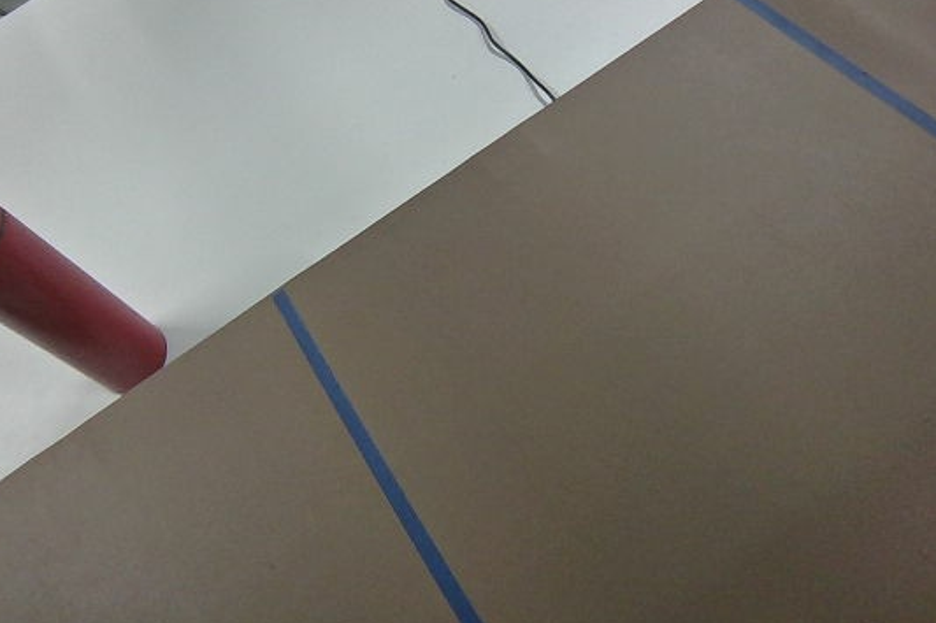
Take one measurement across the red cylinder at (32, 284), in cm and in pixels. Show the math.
True span: about 6.2 cm
Edge pixels: (4, 322), (57, 251)
Span in the image = sqrt((57 - 4)^2 + (322 - 251)^2) = 89 px
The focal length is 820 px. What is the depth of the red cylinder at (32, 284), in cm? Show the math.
Depth = focal length * true span / span in the image = 820 * 6.2 / 89 = 57.1 cm
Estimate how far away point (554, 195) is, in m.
0.553
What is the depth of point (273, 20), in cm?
88.1
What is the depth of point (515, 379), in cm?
49.5
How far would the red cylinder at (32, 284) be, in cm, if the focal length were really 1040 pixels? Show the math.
Depth = focal length * true span / span in the image = 1040 * 6.2 / 89 = 72.4 cm
